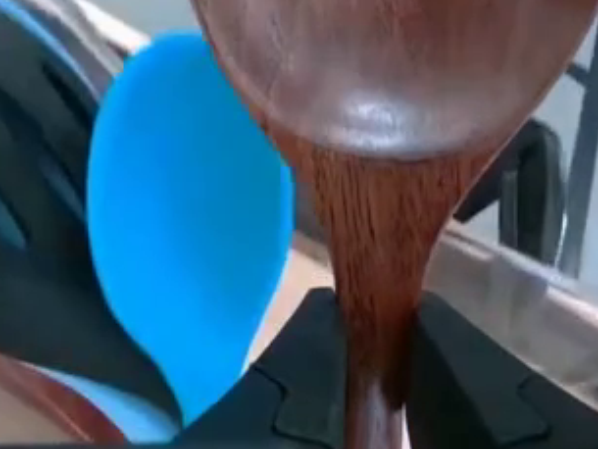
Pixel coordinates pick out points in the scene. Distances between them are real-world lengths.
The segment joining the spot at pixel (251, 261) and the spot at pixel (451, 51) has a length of 6.3 cm.
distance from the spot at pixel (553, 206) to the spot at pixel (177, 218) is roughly 17.7 cm
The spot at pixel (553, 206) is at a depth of 24.5 cm.
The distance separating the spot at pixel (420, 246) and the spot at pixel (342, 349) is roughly 2.0 cm.
